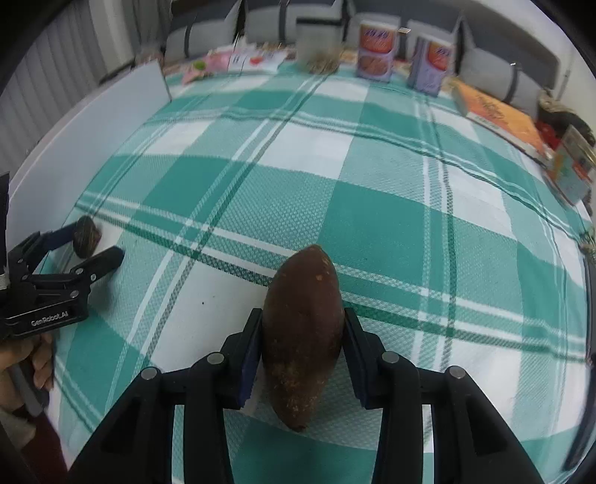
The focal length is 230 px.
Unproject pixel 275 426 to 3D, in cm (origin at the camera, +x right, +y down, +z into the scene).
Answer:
(-1.4, 9.2, 9.9)

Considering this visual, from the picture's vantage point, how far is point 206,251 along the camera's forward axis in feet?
0.49

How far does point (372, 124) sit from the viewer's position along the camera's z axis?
22.4cm

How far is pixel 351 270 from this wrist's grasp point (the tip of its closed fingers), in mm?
43

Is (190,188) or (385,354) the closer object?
(385,354)

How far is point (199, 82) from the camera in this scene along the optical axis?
1.147 ft

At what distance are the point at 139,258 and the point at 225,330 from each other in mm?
96

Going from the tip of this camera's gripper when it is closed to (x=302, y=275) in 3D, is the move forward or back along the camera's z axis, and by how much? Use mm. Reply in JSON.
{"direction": "back", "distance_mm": 32}

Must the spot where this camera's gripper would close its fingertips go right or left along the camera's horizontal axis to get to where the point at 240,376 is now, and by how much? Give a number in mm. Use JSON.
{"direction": "left", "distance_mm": 22}

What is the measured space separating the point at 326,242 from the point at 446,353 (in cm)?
10.8

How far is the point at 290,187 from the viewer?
0.574ft

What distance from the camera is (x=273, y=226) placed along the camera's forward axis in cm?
15.8

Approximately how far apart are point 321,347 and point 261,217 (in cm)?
10.5

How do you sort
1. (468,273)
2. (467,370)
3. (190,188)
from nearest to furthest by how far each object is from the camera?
(467,370), (468,273), (190,188)

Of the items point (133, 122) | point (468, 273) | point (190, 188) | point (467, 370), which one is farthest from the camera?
point (133, 122)

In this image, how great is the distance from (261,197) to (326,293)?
0.346 ft

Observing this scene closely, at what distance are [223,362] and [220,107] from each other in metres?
0.32

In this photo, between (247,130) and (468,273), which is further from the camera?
(247,130)

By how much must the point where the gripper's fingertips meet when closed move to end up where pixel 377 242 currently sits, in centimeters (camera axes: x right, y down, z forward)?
(5.1, -4.6, 2.1)

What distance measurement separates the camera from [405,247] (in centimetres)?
14.8

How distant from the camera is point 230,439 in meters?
0.09

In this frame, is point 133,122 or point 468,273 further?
point 133,122

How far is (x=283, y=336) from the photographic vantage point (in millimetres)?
91

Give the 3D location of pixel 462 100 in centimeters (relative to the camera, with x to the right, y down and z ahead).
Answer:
(28.7, -27.8, 26.0)

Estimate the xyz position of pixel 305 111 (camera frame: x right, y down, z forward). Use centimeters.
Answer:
(0.5, -17.3, 23.7)

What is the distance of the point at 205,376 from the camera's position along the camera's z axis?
64 mm

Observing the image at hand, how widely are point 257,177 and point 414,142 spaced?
173 millimetres
